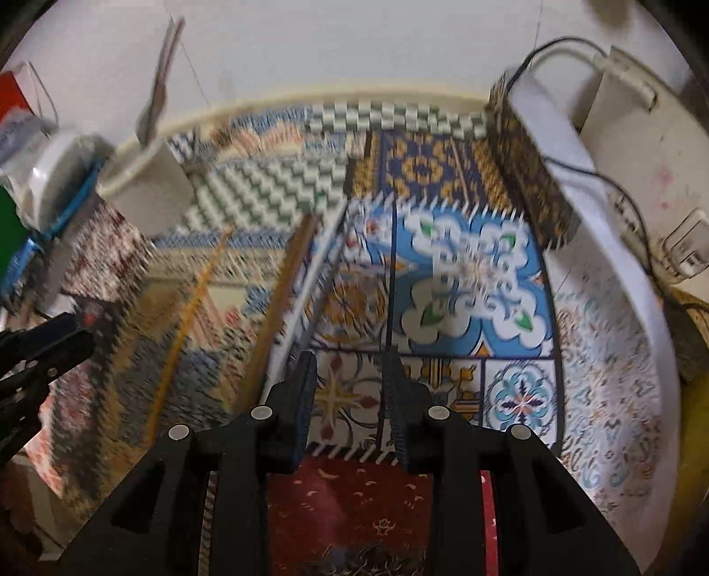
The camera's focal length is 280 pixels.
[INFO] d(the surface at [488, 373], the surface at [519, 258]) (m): 0.10
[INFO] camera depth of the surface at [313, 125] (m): 0.30
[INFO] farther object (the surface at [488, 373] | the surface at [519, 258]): surface at [519, 258]
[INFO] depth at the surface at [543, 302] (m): 0.18
